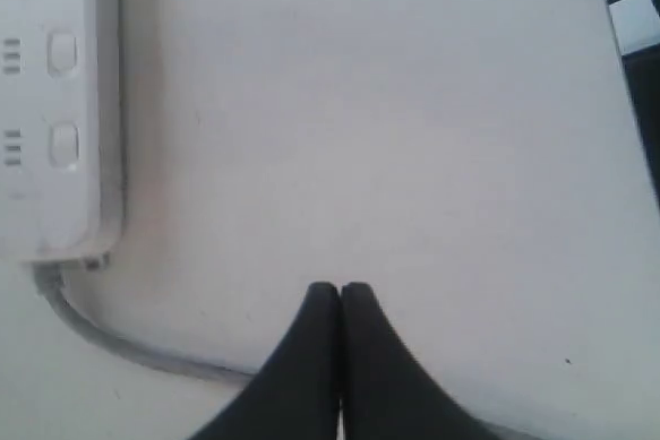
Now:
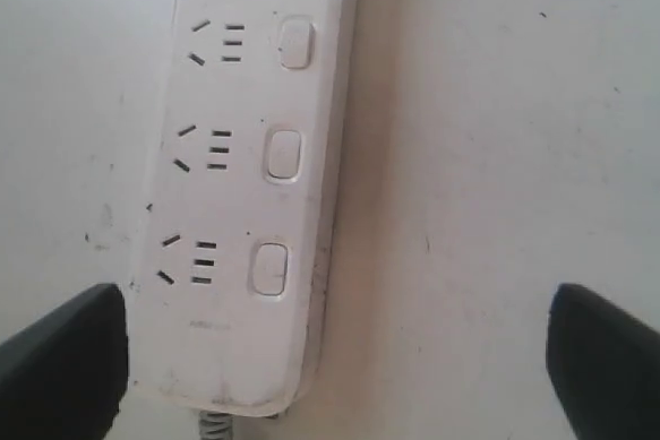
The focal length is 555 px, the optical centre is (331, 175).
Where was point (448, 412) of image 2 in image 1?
[227, 233]
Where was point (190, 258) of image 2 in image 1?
[1, 146]
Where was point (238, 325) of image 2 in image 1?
[45, 190]
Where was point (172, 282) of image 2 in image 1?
out of view
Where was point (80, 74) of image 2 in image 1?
out of view
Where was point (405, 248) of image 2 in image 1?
[185, 121]
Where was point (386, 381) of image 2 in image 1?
[181, 222]
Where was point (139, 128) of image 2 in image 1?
out of view
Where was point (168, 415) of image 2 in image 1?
[16, 287]
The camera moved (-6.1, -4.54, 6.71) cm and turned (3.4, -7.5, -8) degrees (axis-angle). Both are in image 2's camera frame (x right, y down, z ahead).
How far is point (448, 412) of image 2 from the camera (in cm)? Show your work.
In image 1: (227, 233)
Lens distortion: small
Corrected for the turn = (227, 233) rotated by (-3.4, 7.5, 8) degrees = (291, 255)
Parallax in x = 291 − 448 = -157 px
Pixels from centre = 291 − 331 = -40 px
Depth = (focal length × move right − pixels from centre × move ahead) ÷ parallax = (555 × (-6.1) − (-40) × 6.71) ÷ (-157) = (-3385.5 − (-268.4)) ÷ (-157) = -3117.1 ÷ (-157) = 19.9 cm
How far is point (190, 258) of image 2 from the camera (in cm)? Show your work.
In image 1: (1, 146)
Lens distortion: small
Corrected for the turn = (1, 146) rotated by (-3.4, 7.5, 8) degrees = (98, 142)
Parallax in y = 142 − 258 = -116 px
Pixels from centre = 142 − 175 = -33 px
Depth = (focal length × move down − pixels from centre × move ahead) ÷ parallax = (555 × (-4.54) − (-33) × 6.71) ÷ (-116) = (-2519.7 − (-221.43)) ÷ (-116) = -2298.27 ÷ (-116) = 19.8 cm
